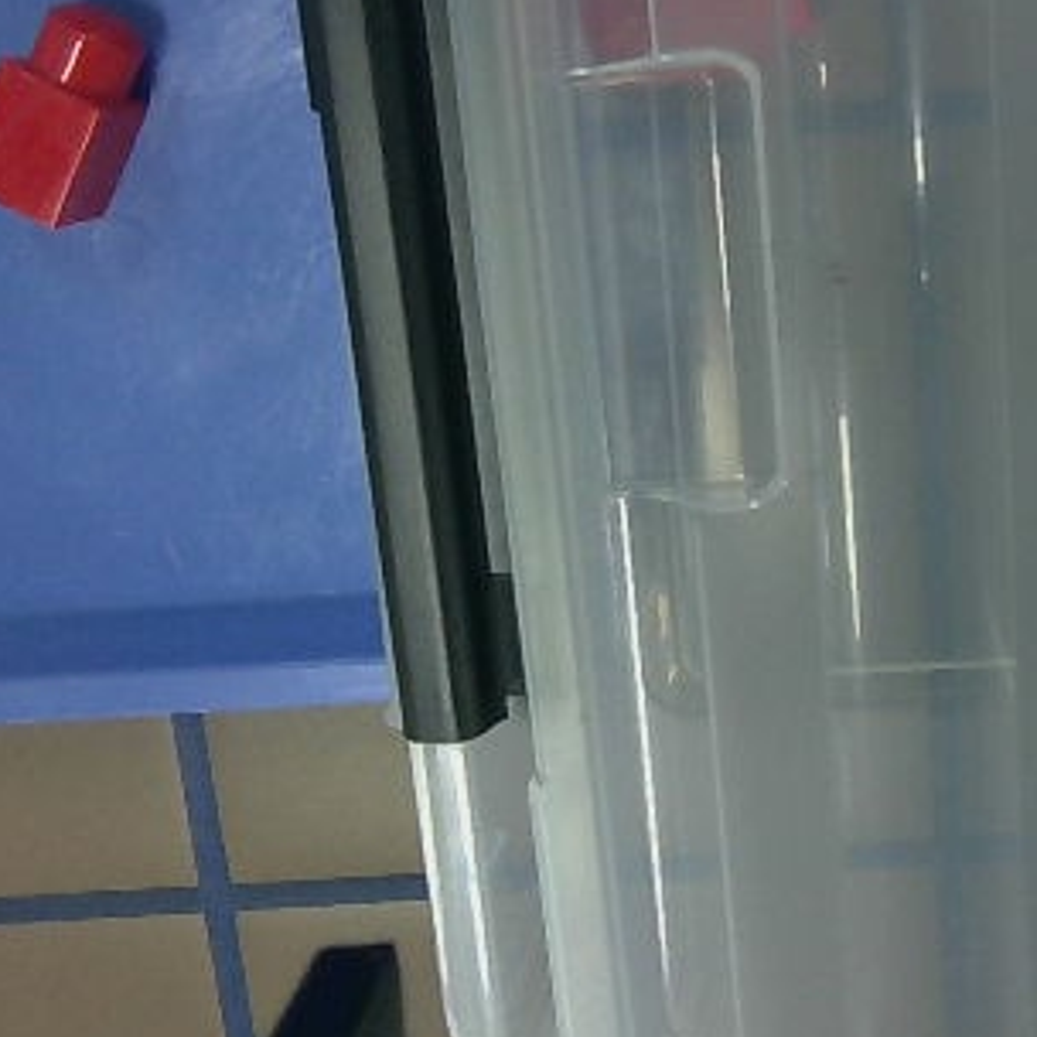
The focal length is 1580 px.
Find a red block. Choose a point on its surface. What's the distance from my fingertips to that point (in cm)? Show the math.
Where the fingertips would meet: pixel (875, 972), depth ≈ 16.0 cm
Red block: pixel (52, 127), depth ≈ 42.4 cm
Forward = object depth - fingertip depth = 42.4 - 16.0 = 26.4 cm
Right of the fingertips ≈ -20.0 cm
Down from the fingertips ≈ -13.2 cm
Distance = √(forward² + right² + down²) = √(26.4² + (-20.0)² + (-13.2)²) = 35.7 cm
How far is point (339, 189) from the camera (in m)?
0.29
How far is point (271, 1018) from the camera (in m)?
0.53
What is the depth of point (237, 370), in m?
0.47
